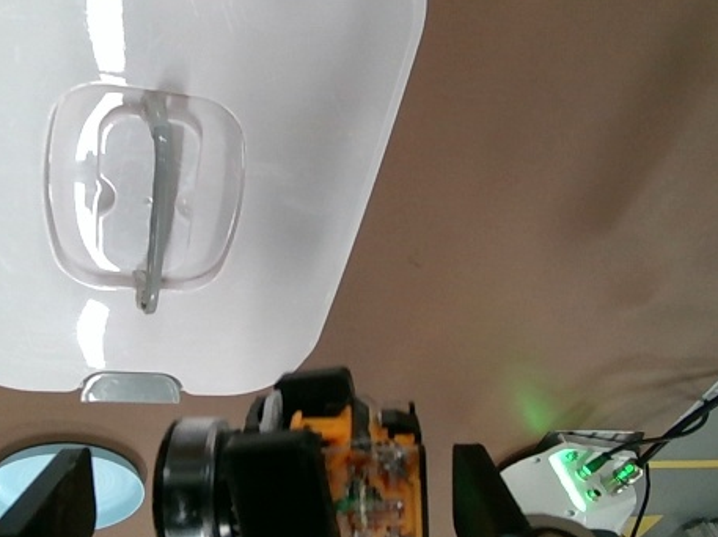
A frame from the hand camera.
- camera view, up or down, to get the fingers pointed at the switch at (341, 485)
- down
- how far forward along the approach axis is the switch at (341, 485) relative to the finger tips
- 33 mm
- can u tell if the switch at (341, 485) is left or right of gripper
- right
